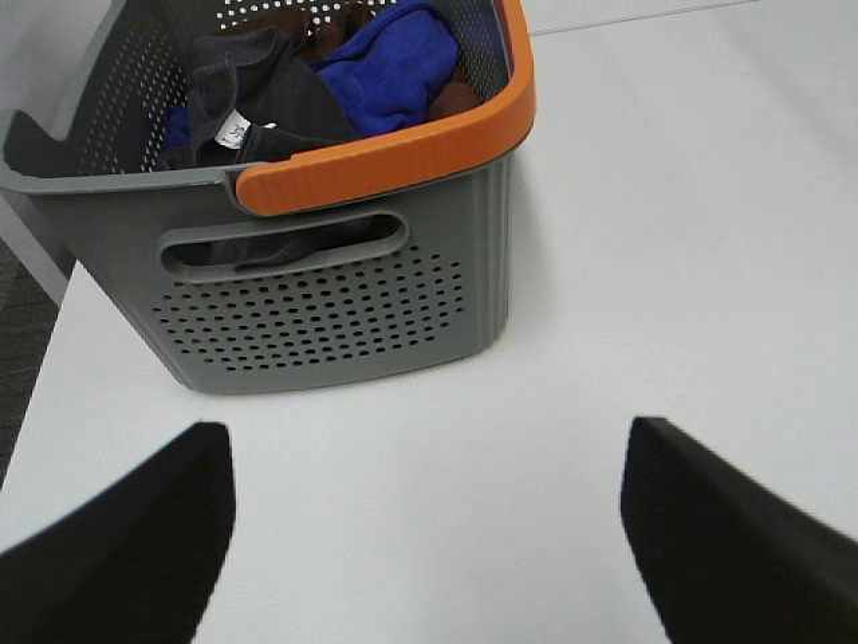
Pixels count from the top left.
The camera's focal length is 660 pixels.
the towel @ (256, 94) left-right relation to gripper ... Left.
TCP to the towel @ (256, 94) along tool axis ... 43 centimeters.
